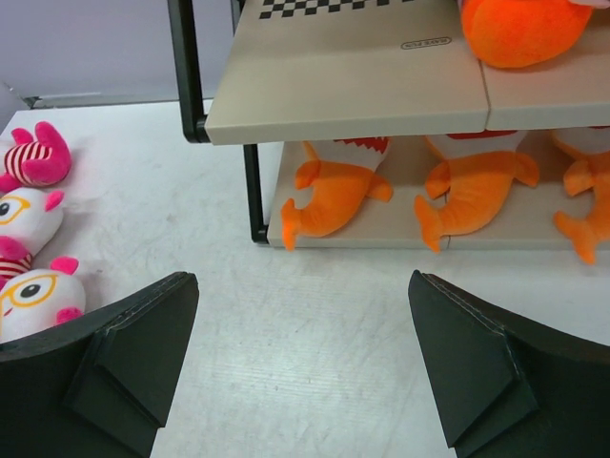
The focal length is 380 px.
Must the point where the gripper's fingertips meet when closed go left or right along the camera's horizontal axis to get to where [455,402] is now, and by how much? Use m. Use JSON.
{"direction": "right", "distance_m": 0.047}

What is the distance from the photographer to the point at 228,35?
623 mm

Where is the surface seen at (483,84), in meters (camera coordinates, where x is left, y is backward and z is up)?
(-0.138, -0.284, 0.109)

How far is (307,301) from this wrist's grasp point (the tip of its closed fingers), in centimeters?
32.7

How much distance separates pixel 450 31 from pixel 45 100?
884mm

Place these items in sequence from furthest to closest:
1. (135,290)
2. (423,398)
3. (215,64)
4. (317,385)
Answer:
(215,64)
(135,290)
(317,385)
(423,398)

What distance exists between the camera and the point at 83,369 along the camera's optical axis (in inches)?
2.91

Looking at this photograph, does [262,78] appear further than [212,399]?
No

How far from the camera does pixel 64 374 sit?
6.8 cm

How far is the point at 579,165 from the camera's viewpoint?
1.363ft

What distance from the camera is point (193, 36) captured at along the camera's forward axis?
32.7cm

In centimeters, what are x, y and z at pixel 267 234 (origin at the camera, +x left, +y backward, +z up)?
(4.8, -50.5, -0.9)

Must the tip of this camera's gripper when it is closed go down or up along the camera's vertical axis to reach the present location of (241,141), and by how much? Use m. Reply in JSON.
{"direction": "up", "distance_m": 0.093}

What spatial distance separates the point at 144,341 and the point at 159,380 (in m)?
0.019

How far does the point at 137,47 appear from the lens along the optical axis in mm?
674

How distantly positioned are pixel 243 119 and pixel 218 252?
10.19 inches

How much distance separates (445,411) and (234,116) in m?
0.274

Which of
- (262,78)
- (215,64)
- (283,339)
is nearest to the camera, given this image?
(262,78)

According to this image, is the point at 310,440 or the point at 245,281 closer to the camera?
the point at 310,440

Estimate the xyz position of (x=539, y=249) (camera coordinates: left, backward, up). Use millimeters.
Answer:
(-277, -435, -26)

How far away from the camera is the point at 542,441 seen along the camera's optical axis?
0.070 metres

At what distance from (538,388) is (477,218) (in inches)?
14.98

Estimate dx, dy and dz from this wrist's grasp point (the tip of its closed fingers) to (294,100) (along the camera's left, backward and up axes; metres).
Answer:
(0.005, -0.166, 0.125)

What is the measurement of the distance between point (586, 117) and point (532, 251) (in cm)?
21.6

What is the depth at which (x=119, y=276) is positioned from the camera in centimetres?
54.5

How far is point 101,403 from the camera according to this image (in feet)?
0.265

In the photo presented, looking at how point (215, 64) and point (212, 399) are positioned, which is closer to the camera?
point (212, 399)
